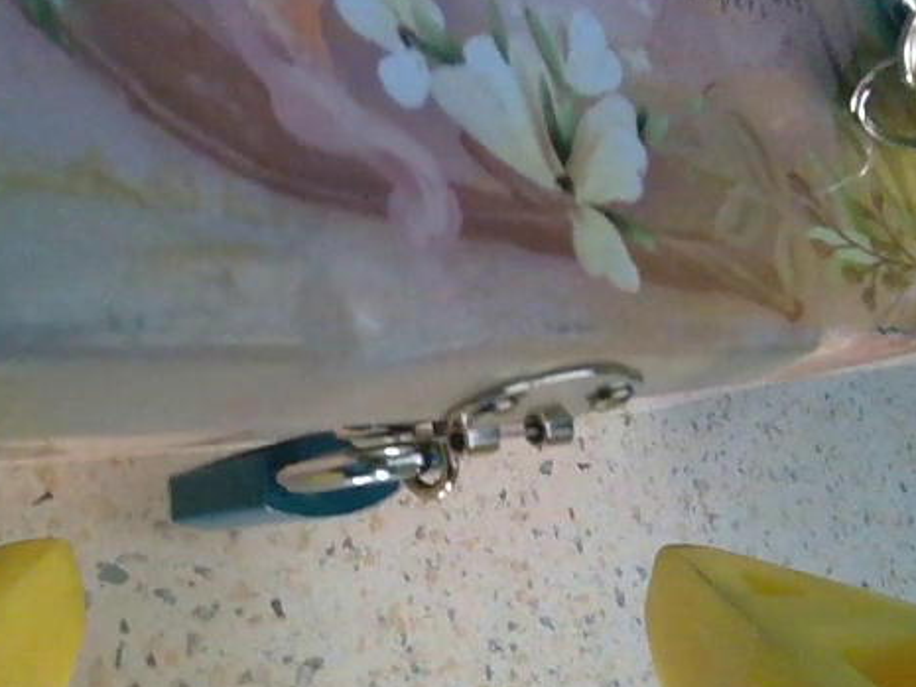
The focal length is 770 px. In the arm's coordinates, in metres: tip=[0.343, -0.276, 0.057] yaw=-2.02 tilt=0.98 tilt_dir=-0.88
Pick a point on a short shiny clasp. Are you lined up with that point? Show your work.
Short shiny clasp: at (540, 406)
Spot straight below the gripper: (223, 589)
Gap right in the picture ≈ 0.005 m
Gap up in the picture ≈ 0.017 m
Picture right, in the arm's axes = (cos(yaw), sin(yaw)) = (cos(-2.02), sin(-2.02)) = (-0.434, -0.901)
Picture up, in the arm's axes = (-sin(yaw), cos(yaw)) = (0.901, -0.434)
Move = gap right * picture right + gap up * picture up = 0.005 * (-0.434, -0.901) + 0.017 * (0.901, -0.434) = (0.013, -0.012) m
Target = tip + move = (0.343, -0.276) + (0.013, -0.012) = (0.356, -0.288) m
Length of the move = sqrt(0.013^2 + (-0.012)^2) = 0.018 m
Lined up (within 0.02 m)? 0.018 < 0.02, so yes
